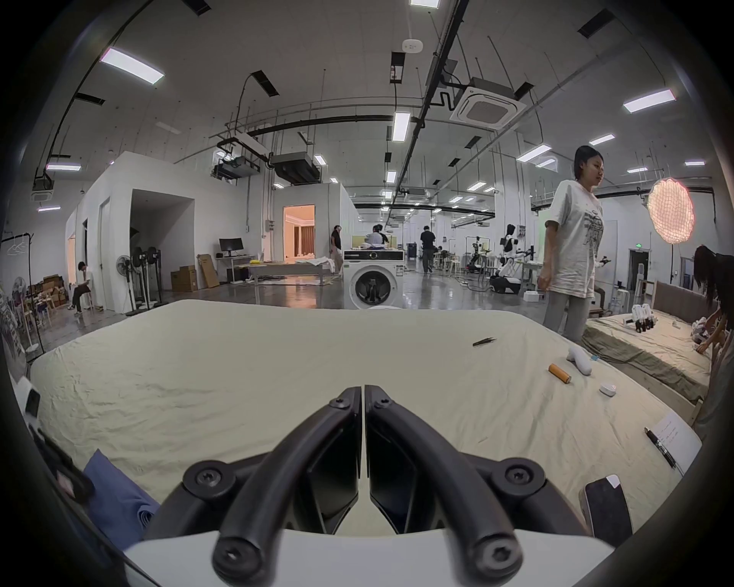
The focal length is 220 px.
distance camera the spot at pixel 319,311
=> 0.99 m
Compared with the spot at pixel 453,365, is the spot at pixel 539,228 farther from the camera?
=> yes
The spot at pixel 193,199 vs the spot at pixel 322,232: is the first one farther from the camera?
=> no
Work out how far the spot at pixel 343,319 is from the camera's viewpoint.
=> 0.88 m
